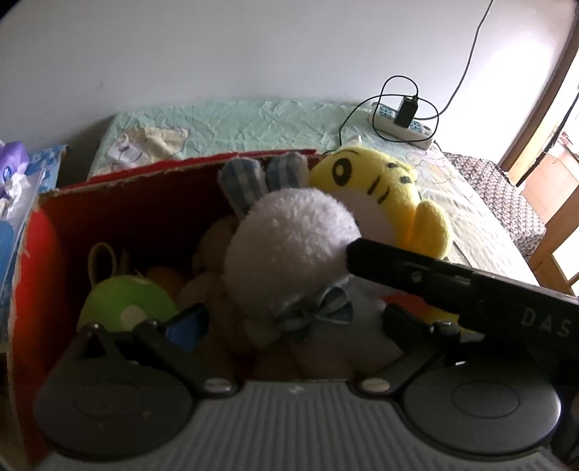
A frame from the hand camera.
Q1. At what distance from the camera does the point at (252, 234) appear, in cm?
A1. 11.3cm.

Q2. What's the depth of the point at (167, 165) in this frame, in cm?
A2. 17.3cm.

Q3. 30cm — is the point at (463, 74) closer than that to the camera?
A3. Nope.

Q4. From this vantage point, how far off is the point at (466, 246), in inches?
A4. 15.4in.

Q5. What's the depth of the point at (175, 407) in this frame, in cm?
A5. 4.7cm.

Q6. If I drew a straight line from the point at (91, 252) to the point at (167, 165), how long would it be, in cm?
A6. 9.3cm.

